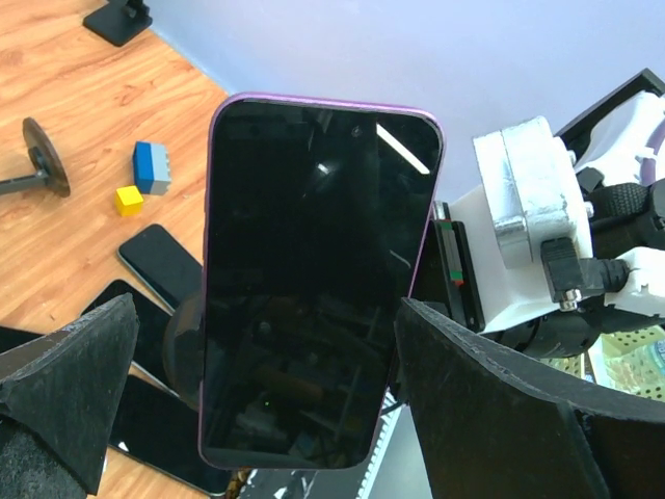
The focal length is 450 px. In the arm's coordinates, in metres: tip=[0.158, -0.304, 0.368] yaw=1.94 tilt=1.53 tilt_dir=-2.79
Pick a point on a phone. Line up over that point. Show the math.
Phone: at (324, 165)
Where the gripper would land: (265, 306)
Error right in the image ≈ 0.000 m
Error up in the image ≈ 0.025 m
Image right, in the arm's axes = (cos(yaw), sin(yaw)) = (cos(1.94), sin(1.94)) = (-0.361, 0.933)
Image up, in the arm's axes = (-sin(yaw), cos(yaw)) = (-0.933, -0.361)
Move = error right * image right + error up * image up = 0.000 * (-0.361, 0.933) + 0.025 * (-0.933, -0.361) = (-0.023, -0.009) m
Goal = tip + move = (0.158, -0.304) + (-0.023, -0.009) = (0.135, -0.313) m
Length of the move = sqrt((-0.023)^2 + (-0.009)^2) = 0.025 m
Lined up already (within 0.02 m)? 0.025 >= 0.02, so no
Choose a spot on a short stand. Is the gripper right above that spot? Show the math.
Short stand: at (49, 177)
Where the gripper would land: (265, 306)
Error right in the image ≈ -0.138 m
Error up in the image ≈ 0.282 m
Image right, in the arm's axes = (cos(yaw), sin(yaw)) = (cos(1.94), sin(1.94)) = (-0.361, 0.933)
Image up, in the arm's axes = (-sin(yaw), cos(yaw)) = (-0.933, -0.361)
Move = error right * image right + error up * image up = -0.138 * (-0.361, 0.933) + 0.282 * (-0.933, -0.361) = (-0.213, -0.231) m
Goal = tip + move = (0.158, -0.304) + (-0.213, -0.231) = (-0.055, -0.535) m
Length of the move = sqrt((-0.213)^2 + (-0.231)^2) = 0.314 m
Lined up (within 0.02 m)? 0.314 >= 0.02, so no
